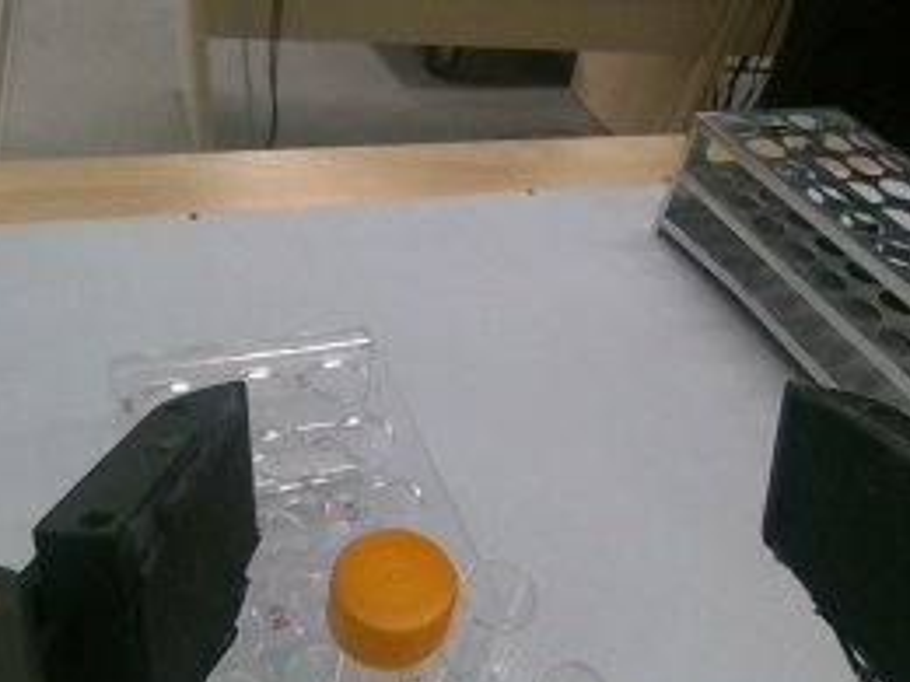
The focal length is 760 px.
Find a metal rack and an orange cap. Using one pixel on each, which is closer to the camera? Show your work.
Metal rack: pixel (848, 246), depth ≈ 33.0 cm
Orange cap: pixel (393, 585), depth ≈ 12.1 cm
Depths: 12.1 < 33.0
Answer: orange cap
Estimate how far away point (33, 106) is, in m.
1.820
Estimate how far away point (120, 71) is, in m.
2.017
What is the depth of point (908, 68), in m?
1.222
